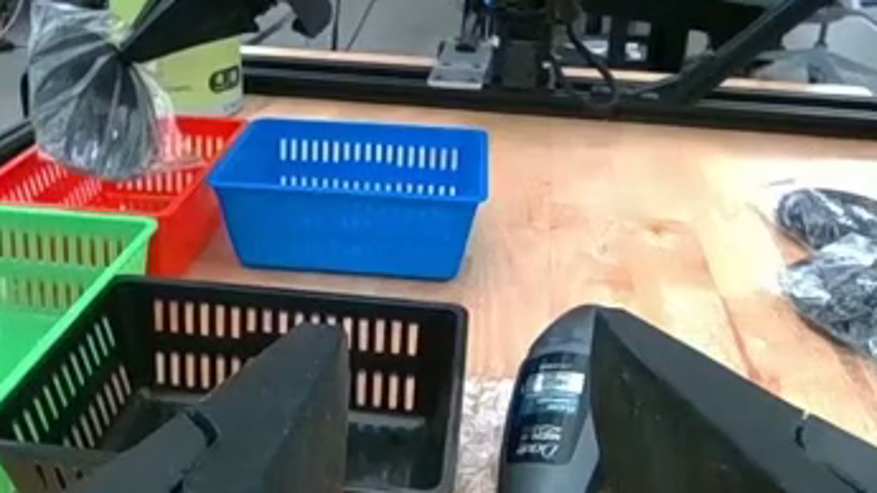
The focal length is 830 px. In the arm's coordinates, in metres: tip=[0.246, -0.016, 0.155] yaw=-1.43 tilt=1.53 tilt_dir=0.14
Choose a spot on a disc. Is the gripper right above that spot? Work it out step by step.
Disc: pixel (100, 97)
Where the gripper would land: below the image
Error right in the image ≈ -0.170 m
Error up in the image ≈ 0.343 m
Image right, in the arm's axes = (cos(yaw), sin(yaw)) = (cos(-1.43), sin(-1.43)) = (0.140, -0.990)
Image up, in the arm's axes = (-sin(yaw), cos(yaw)) = (0.990, 0.140)
Move = error right · image right + error up · image up = -0.170 · (0.140, -0.990) + 0.343 · (0.990, 0.140) = (0.316, 0.216) m
Target = tip + move = (0.246, -0.016) + (0.316, 0.216) = (0.562, 0.200) m
Distance to move = √(0.316² + 0.216²) = 0.383 m
Lined up (within 0.02 m)? 0.383 ≥ 0.02, so no
